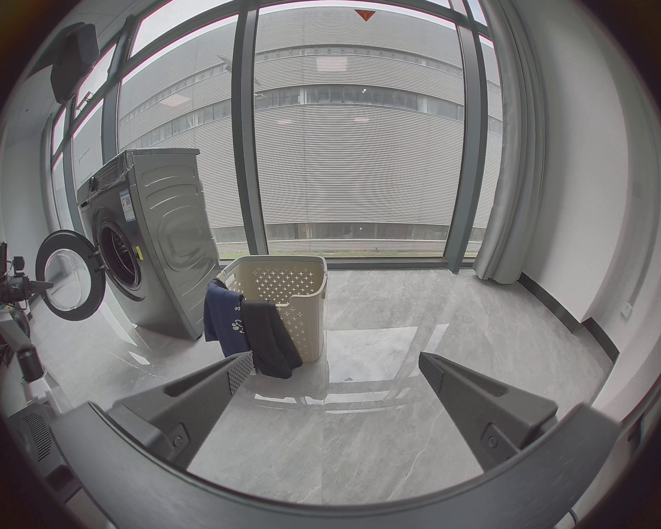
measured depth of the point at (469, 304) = 916 mm
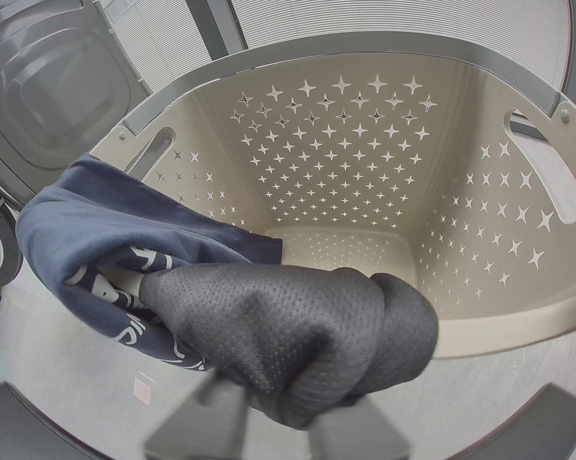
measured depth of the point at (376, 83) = 178 mm
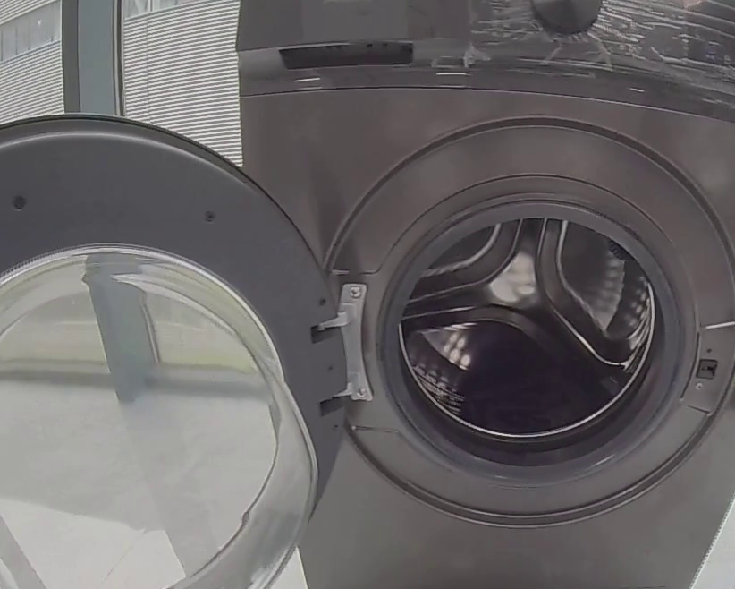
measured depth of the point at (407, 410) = 500 mm
